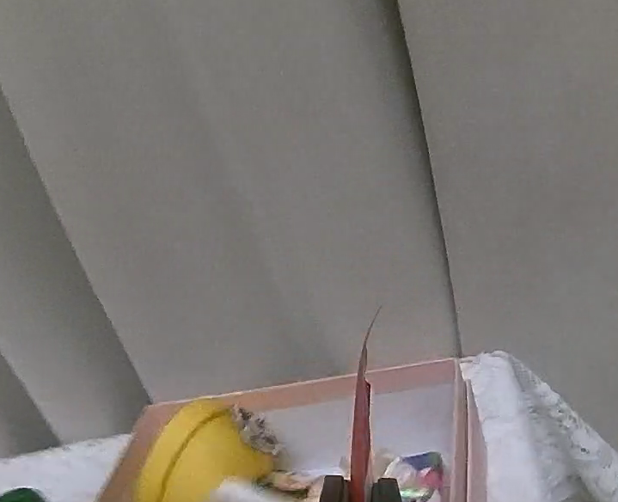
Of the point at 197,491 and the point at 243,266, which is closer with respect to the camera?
the point at 197,491

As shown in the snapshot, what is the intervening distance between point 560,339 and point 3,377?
1.380ft

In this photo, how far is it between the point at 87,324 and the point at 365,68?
0.265 meters

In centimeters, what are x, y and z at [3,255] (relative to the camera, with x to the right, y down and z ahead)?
(-22.3, -0.3, 43.3)

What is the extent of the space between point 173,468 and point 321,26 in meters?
0.247

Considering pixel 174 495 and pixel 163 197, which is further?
pixel 163 197

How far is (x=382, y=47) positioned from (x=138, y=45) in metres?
0.141

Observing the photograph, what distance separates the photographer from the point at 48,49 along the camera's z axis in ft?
1.191

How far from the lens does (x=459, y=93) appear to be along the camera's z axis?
344 mm

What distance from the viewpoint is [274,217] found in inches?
16.03

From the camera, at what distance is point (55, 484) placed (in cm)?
44.0

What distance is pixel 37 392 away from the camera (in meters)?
0.470

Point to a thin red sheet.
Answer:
(362, 449)

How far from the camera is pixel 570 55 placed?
31.4 cm

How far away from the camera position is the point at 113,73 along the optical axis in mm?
370

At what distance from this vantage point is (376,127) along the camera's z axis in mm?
375

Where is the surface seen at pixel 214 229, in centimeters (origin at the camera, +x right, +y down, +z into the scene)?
(-6.0, -1.4, 41.2)
